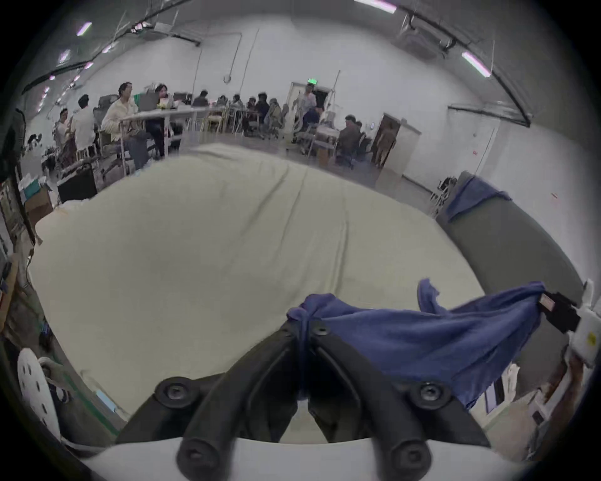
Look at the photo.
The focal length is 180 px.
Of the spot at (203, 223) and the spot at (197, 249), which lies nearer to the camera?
the spot at (197, 249)
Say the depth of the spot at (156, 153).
around 195.1cm
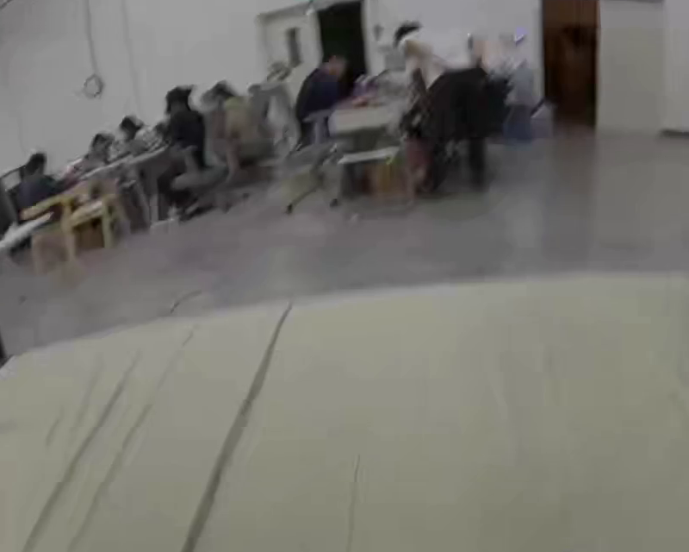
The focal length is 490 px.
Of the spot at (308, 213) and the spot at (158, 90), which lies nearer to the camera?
the spot at (308, 213)
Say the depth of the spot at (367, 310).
around 102.6cm
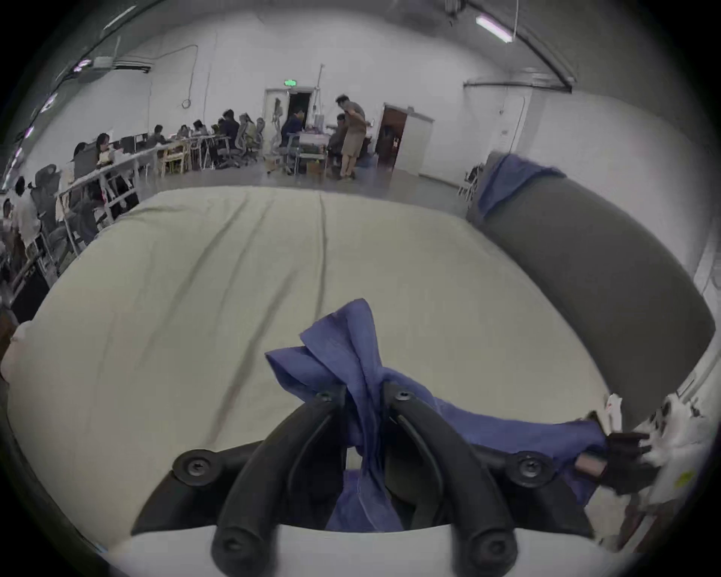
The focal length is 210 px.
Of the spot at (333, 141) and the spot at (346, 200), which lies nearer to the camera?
the spot at (346, 200)
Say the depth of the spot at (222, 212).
around 67.7cm
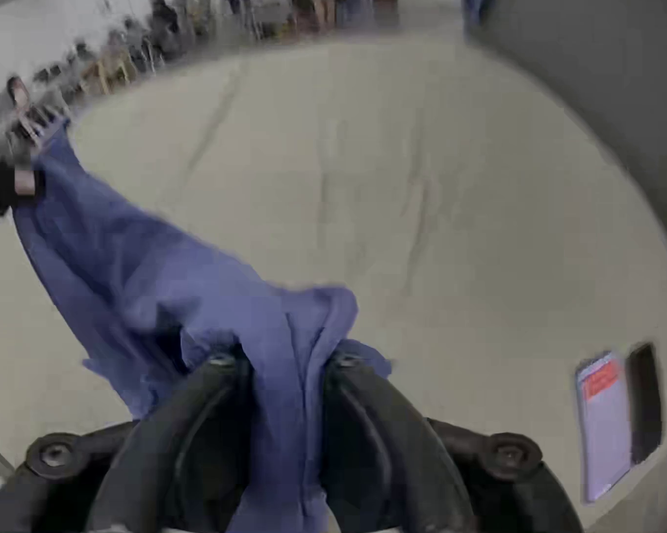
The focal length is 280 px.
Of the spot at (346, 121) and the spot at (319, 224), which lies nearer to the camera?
the spot at (319, 224)
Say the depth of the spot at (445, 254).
around 32.6cm
